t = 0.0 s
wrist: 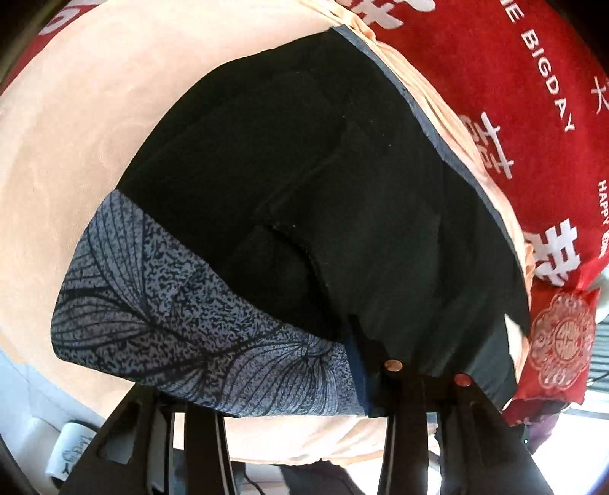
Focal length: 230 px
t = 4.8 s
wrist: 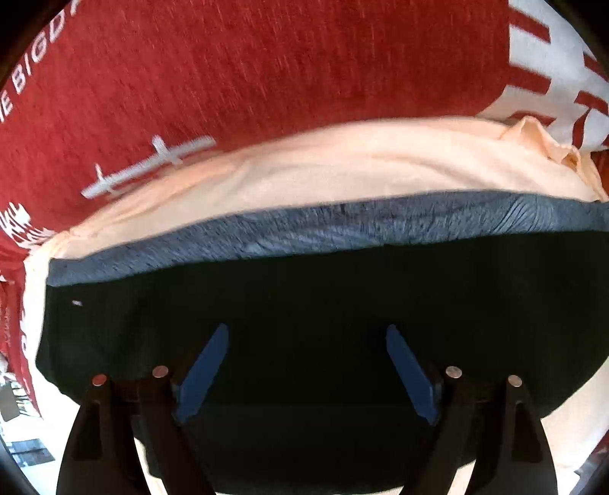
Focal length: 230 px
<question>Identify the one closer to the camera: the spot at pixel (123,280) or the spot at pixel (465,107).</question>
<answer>The spot at pixel (465,107).</answer>
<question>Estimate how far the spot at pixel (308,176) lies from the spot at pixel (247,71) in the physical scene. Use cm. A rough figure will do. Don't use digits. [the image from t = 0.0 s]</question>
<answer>Eight centimetres.</answer>
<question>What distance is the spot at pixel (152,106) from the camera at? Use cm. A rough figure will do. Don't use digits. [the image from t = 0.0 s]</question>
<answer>Ten centimetres.</answer>
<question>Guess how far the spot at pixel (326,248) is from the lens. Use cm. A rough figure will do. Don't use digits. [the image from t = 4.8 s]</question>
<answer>Sixteen centimetres.</answer>
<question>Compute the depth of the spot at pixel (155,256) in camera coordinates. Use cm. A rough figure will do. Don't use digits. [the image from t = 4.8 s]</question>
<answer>Seventeen centimetres.</answer>
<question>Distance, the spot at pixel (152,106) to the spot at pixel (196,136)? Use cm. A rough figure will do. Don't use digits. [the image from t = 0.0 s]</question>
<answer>Five centimetres.</answer>
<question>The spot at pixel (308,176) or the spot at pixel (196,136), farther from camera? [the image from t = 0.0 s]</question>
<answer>The spot at pixel (308,176).</answer>
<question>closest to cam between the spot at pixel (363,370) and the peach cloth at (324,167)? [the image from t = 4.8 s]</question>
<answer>The spot at pixel (363,370).</answer>
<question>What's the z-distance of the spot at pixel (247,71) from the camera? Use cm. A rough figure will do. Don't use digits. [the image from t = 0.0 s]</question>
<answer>Eleven centimetres.</answer>
